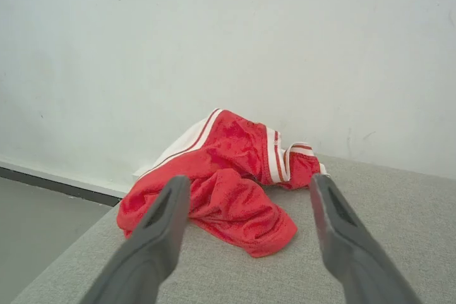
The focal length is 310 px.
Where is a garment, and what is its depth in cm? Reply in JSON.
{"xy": [228, 185], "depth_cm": 31.3}
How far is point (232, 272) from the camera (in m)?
0.286
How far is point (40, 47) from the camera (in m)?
0.780
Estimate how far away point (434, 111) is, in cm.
58.5
